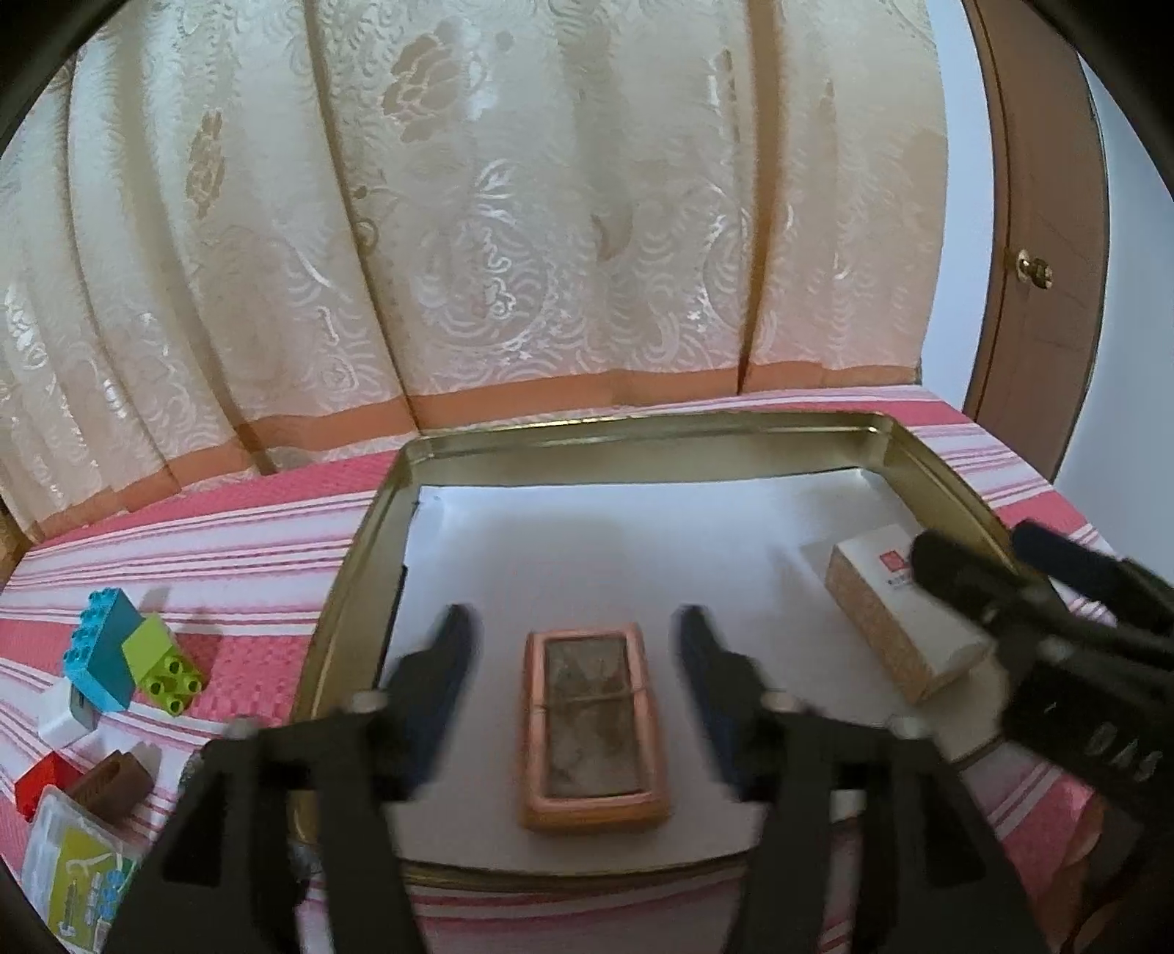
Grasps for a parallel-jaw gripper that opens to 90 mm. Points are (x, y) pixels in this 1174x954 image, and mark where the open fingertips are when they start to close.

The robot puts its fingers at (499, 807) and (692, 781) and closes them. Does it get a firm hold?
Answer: Yes

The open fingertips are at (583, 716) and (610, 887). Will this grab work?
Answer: No

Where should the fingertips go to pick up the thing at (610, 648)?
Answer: [[495, 738], [685, 720]]

